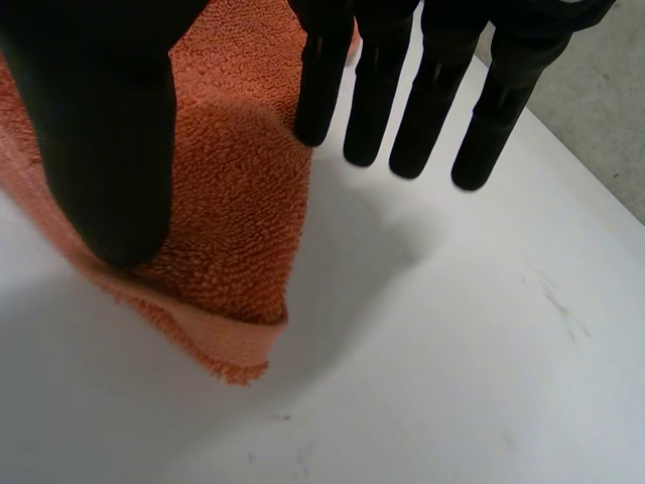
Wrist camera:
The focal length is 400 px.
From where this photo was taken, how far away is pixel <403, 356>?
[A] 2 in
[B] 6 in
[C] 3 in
B
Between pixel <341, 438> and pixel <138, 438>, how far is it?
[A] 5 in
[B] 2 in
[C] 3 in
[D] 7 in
B
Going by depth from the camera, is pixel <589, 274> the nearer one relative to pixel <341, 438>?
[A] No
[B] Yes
A
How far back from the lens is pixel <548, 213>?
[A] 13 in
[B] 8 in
A
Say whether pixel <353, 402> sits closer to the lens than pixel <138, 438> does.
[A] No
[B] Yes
A
